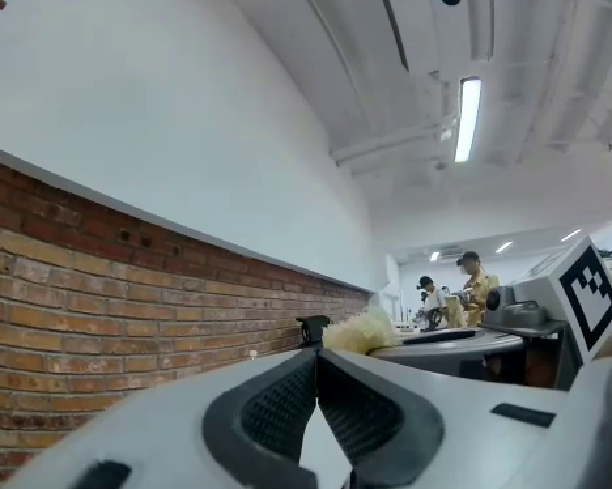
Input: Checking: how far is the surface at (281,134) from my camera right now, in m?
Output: 1.237 metres
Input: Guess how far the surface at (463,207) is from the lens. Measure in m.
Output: 2.717 metres
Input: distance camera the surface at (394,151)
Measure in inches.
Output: 75.6 inches
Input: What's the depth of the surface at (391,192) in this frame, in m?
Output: 3.278 metres
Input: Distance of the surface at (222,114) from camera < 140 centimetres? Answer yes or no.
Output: Yes
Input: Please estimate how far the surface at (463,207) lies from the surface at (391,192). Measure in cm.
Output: 124.9 centimetres
